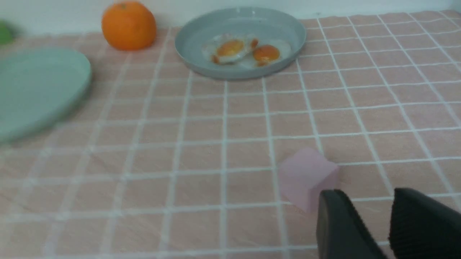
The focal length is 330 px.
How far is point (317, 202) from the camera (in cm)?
26.3
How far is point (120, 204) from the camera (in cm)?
30.4
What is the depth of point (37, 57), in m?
0.490
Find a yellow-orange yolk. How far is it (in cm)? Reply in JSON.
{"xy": [231, 48], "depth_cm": 46.3}
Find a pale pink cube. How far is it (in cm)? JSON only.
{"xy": [308, 173], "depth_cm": 25.9}
